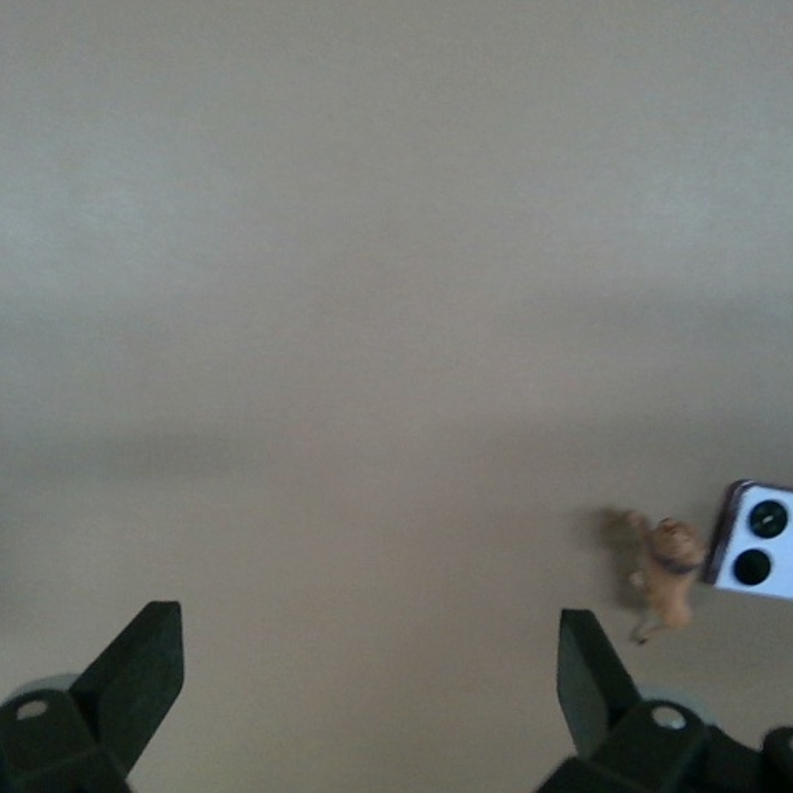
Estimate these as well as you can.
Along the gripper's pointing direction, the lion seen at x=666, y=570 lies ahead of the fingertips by 26.7 cm.
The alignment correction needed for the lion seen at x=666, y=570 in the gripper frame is 18.4 cm right and 7.6 cm down.
